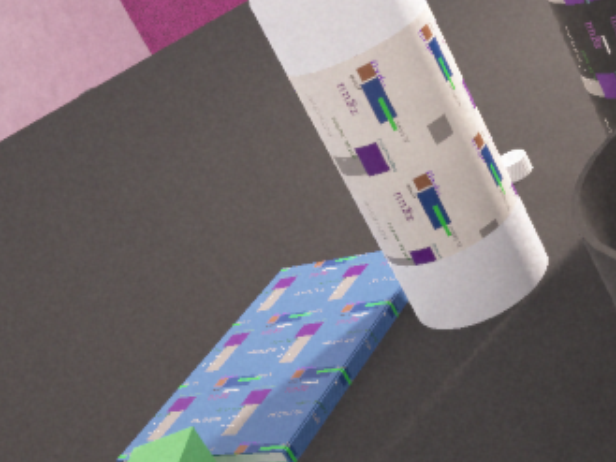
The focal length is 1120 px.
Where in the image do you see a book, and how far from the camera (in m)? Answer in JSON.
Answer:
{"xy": [283, 363], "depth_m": 0.602}

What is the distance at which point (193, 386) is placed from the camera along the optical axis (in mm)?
633

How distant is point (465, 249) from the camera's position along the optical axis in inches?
21.28

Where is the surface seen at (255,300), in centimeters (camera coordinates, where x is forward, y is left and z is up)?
(69.6, 3.2, -4.2)

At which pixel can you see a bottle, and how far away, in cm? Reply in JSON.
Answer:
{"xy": [366, 58], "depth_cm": 50.4}

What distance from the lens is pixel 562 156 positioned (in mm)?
681

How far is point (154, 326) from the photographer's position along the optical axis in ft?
2.520

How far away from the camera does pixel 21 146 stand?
5.280 feet

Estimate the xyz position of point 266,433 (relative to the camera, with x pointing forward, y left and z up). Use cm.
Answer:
(54.7, 1.9, -9.7)

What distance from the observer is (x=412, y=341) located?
57.4 cm

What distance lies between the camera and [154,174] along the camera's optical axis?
1.121 meters

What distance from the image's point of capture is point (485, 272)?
0.546m
